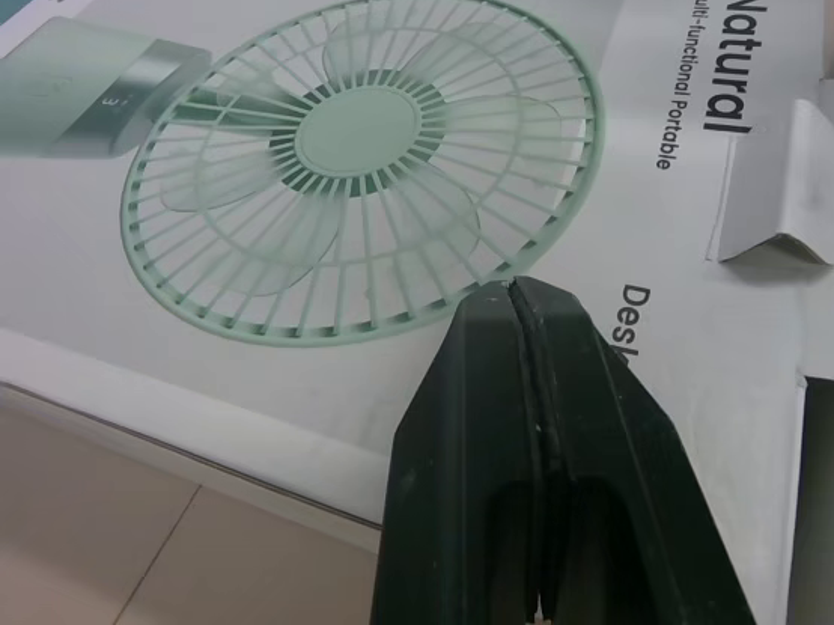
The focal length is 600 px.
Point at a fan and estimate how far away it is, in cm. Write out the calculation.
Pixel: (386, 154)
Edges: (140, 281), (580, 60)
Size in pixels = √((580 - 140)² + (281 - 60)²) = 492 px
True size ≈ 11.3 cm
Distance = focal length · true size / size in pixels = 600 · 11.3 / 492 = 13.8 cm
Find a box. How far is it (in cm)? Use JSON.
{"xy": [249, 234], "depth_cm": 13.0}
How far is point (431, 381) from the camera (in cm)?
7.4
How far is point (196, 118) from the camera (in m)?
0.154
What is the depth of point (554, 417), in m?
0.064
